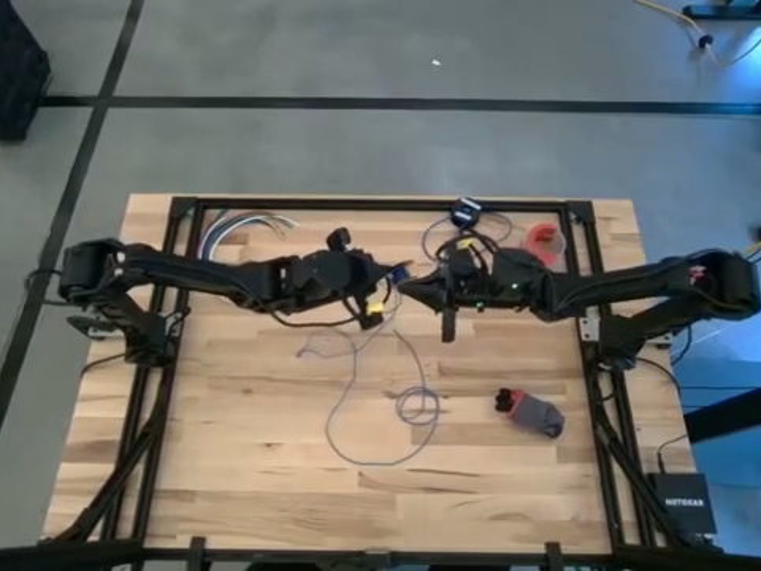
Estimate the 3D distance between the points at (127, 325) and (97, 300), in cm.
15.9
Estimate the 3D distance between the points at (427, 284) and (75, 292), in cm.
52.7
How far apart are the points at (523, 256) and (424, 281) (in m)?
0.18
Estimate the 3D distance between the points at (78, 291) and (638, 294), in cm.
78.8
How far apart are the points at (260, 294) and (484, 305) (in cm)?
36.3
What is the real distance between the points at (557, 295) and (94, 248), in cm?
69.2
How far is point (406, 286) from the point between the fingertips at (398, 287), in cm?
1.6
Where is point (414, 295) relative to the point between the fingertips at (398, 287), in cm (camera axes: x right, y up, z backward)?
2.7, -1.4, 0.7
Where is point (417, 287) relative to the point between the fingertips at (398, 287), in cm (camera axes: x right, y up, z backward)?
3.2, 0.0, 1.7
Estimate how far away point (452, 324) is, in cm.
78.7
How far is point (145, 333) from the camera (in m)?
0.89
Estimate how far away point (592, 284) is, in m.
0.78
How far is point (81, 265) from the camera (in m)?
0.69
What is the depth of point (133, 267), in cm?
67.9
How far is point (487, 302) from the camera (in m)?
0.83
